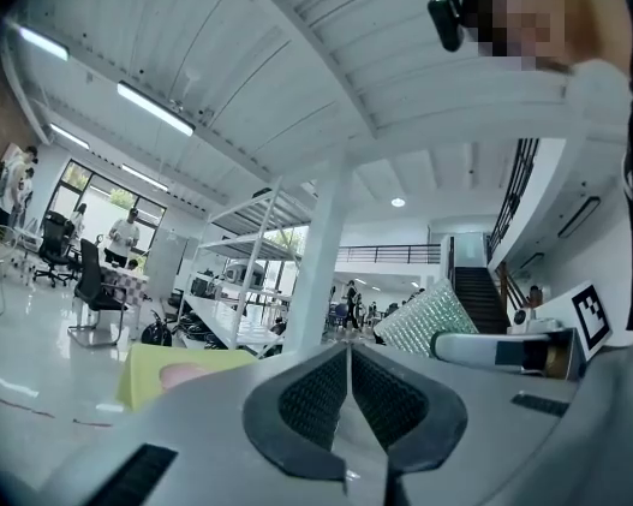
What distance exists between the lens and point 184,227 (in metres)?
5.146

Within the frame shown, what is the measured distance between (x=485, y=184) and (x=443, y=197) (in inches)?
71.68

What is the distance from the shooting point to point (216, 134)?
2.342m

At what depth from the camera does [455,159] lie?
459.2 centimetres

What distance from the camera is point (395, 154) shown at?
170.8 centimetres

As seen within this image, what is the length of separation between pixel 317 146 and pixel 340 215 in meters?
1.176

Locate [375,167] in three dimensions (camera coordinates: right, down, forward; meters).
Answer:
(1.952, -2.965, 5.668)

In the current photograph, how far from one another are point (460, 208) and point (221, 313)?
828.3 centimetres

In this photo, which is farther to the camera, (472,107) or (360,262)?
(360,262)

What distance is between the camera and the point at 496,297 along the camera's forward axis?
3.270m

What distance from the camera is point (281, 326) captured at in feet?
7.035

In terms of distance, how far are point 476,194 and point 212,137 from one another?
8.633 metres

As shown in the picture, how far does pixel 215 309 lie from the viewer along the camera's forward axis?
2.309 m

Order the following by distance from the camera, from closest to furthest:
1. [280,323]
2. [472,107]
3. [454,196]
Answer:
[472,107] → [280,323] → [454,196]

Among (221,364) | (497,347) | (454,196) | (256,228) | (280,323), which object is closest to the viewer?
(497,347)

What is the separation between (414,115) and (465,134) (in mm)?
554

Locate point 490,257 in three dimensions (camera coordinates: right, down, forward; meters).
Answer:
(6.211, 0.150, 4.737)

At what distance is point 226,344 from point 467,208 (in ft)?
27.488

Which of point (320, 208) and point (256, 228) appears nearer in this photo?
point (320, 208)

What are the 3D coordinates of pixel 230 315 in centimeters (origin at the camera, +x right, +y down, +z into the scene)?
(-112.3, 78.8, 219.6)

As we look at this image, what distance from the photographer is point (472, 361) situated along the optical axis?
0.096 meters

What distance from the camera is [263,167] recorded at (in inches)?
117.03

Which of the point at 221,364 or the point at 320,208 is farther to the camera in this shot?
the point at 320,208
